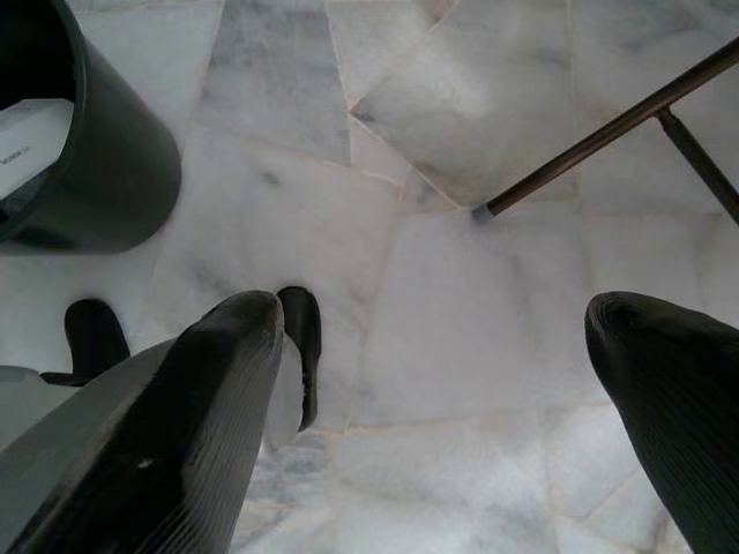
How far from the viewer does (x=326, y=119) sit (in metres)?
0.678

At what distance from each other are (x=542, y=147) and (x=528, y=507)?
0.541 m

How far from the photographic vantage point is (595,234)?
0.703 m

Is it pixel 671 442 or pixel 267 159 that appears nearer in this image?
pixel 671 442

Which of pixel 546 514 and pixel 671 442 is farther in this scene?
pixel 546 514

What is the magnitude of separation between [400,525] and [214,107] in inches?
26.62

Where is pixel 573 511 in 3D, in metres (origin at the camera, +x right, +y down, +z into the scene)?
(0.316, 0.367, 0.707)

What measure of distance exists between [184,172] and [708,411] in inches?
27.82

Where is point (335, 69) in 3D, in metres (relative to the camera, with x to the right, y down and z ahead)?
(-0.046, -0.294, 0.677)

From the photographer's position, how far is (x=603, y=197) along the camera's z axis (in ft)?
2.294

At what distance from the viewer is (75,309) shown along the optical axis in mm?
656

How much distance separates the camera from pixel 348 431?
2.251 feet

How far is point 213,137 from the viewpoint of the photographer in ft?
2.228

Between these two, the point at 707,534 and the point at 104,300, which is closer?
the point at 707,534

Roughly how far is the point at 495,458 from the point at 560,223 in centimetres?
36.9

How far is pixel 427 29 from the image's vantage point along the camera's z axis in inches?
26.70

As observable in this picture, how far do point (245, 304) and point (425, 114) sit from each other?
25.37 inches

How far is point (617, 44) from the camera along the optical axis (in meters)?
0.680

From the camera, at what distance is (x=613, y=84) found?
2.227ft

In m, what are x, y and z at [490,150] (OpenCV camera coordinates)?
(0.181, -0.178, 0.681)
